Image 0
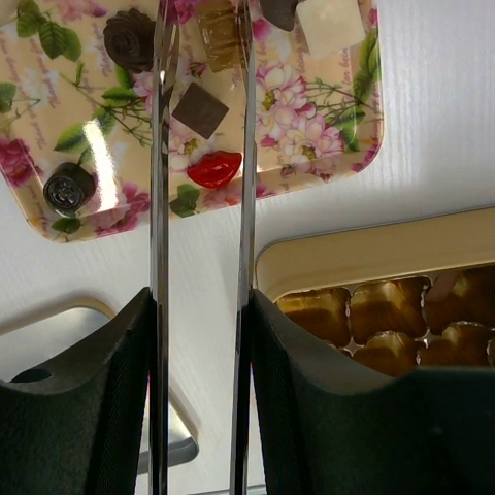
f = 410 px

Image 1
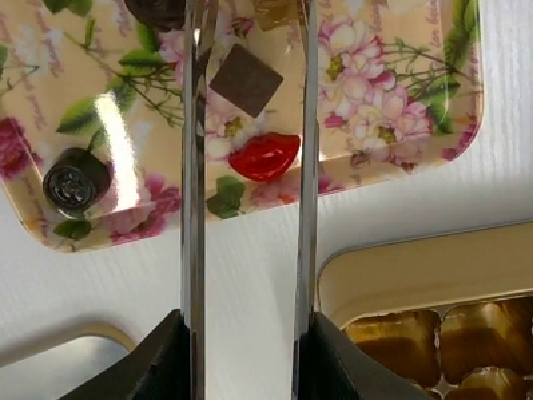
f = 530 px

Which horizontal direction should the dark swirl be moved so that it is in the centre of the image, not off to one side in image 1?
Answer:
right
